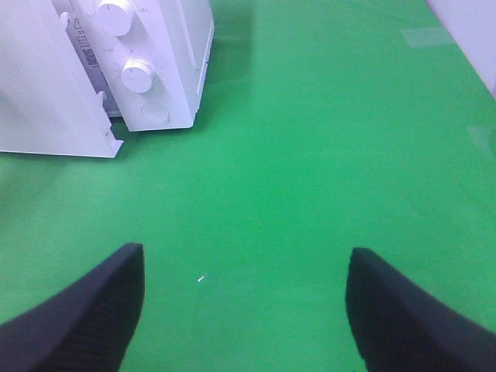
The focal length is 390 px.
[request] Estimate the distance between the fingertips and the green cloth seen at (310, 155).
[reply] 15.2 in
